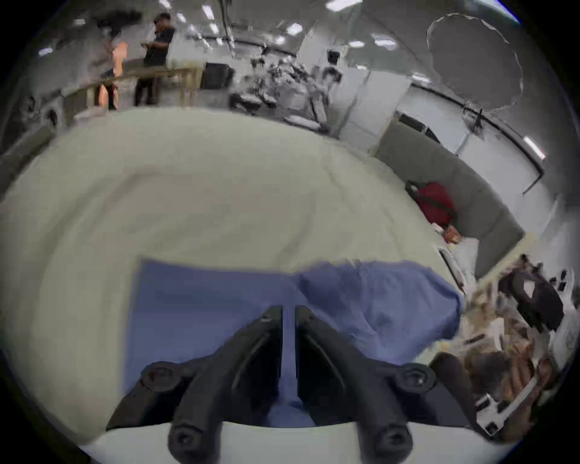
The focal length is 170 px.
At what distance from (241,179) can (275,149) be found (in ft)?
0.790

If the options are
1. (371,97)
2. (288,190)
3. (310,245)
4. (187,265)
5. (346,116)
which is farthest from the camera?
(346,116)

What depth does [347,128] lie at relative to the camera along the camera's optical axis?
9.122 ft

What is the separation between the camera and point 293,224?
262 mm

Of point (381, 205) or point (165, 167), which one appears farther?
point (381, 205)

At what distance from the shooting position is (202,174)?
27.2 centimetres

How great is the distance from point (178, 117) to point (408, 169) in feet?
4.048

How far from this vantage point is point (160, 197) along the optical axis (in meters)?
0.201

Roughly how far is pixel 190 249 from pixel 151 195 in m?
0.122

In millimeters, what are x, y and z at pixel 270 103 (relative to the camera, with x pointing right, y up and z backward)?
(-500, 3322, -3583)

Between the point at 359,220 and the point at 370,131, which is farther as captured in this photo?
the point at 370,131

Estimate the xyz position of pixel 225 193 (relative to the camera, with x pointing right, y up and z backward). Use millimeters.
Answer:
(-104, 63, -258)

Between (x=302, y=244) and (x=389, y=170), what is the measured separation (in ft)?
3.423

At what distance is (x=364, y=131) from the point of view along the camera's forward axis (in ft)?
7.990

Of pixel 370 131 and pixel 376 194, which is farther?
pixel 370 131

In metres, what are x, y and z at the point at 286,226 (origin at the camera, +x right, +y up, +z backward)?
(-0.006, 0.009, -0.254)

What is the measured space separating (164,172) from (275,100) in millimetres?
4745

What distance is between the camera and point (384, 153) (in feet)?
3.393

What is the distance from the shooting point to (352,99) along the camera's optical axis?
2569 millimetres

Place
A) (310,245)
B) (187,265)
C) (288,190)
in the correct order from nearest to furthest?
(187,265)
(310,245)
(288,190)

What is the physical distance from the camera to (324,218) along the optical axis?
1.006 feet

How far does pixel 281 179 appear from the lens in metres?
0.350

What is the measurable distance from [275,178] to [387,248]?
27.6 centimetres
